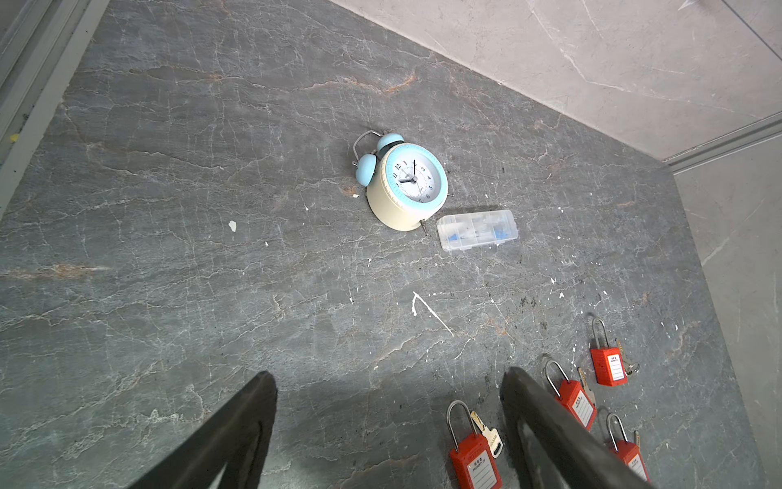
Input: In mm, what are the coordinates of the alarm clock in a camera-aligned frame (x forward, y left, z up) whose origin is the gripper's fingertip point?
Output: (203, -12, 111)
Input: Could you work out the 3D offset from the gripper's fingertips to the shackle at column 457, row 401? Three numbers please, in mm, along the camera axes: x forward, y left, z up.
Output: (211, -76, -126)
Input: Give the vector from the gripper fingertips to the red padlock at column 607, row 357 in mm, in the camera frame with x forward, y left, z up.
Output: (300, -312, -119)
